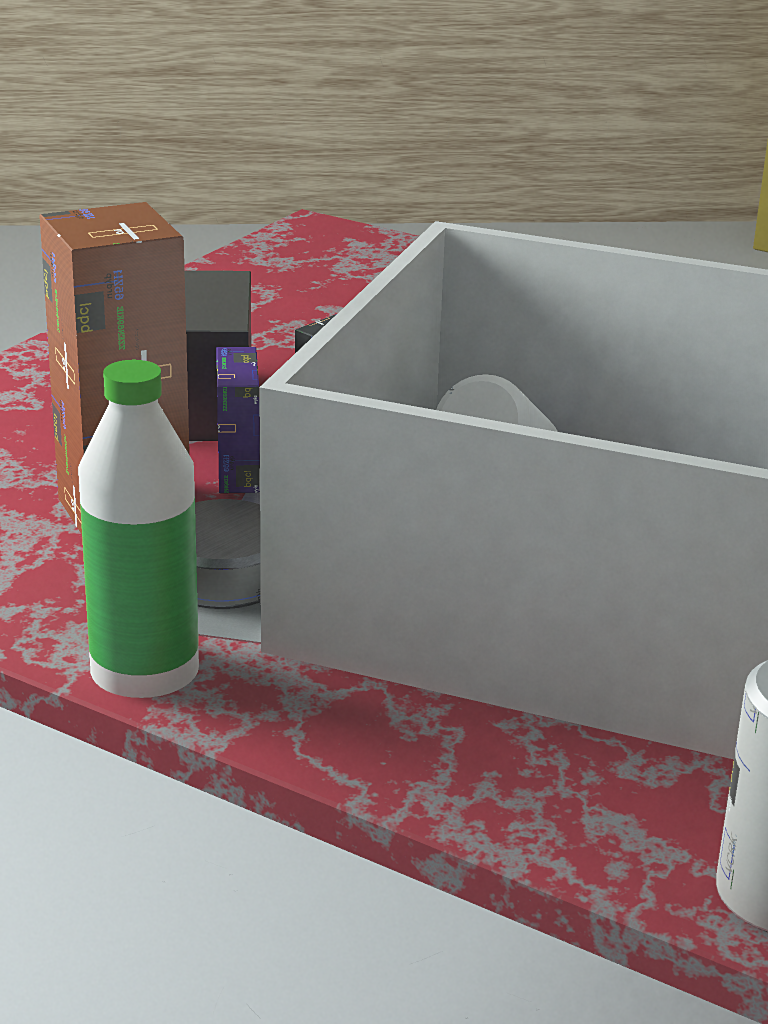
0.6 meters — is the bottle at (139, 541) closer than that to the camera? Nope.
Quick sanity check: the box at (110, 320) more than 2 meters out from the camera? Nope.
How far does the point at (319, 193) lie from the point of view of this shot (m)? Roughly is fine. The estimated depth of the point at (319, 193) from the camera is 3.78 meters.
